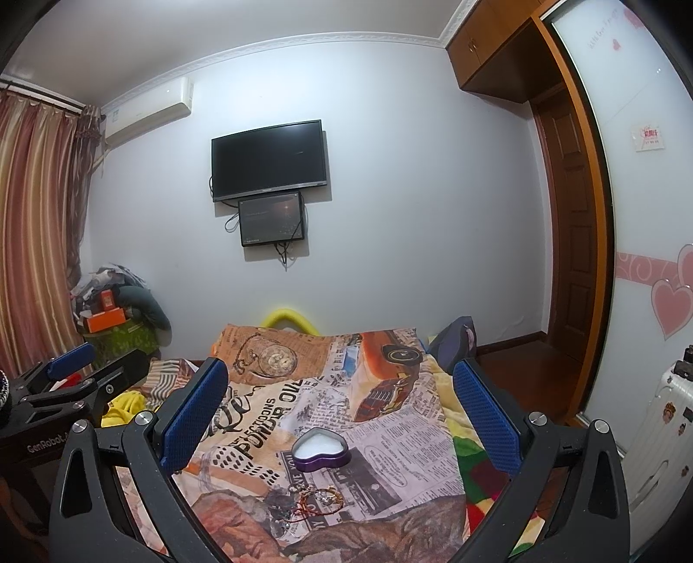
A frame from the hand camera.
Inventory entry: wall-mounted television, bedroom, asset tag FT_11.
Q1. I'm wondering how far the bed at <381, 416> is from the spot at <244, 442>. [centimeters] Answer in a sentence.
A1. The distance separating the spot at <244, 442> and the bed at <381, 416> is roughly 30 cm.

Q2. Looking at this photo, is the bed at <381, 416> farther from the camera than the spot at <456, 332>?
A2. nope

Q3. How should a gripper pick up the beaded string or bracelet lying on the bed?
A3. Pinch it gently and lift it slowly so it doesn't snag on the bedding or break.

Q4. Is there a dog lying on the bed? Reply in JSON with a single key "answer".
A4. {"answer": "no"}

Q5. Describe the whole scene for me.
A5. This is a bedroom with a bed covered in a newspaper-print sheet, with a small open box and some beaded jewellery on it. A dark screen hangs on the pale wall above a smaller dark panel, with a white air conditioner and striped curtains to the left. A wooden door and a white panel with pink hearts are on the right, and black gripper jaws with blue pads reach in from the front.

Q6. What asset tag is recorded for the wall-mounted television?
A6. The asset tag recorded for the wall-mounted television is FT_11.

